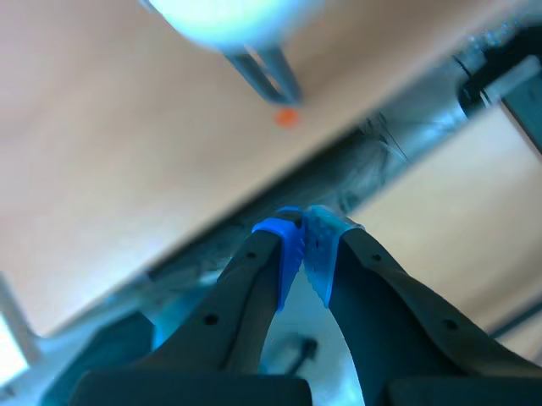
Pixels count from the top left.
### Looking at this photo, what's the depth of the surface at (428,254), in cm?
around 35.5 centimeters

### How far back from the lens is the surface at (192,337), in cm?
around 6.3 centimeters

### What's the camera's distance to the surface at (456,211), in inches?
around 13.6 inches

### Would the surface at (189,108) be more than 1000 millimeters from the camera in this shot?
nope

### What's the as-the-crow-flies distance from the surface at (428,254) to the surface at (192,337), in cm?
around 34.3 centimeters

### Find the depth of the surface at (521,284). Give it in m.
around 0.334 meters

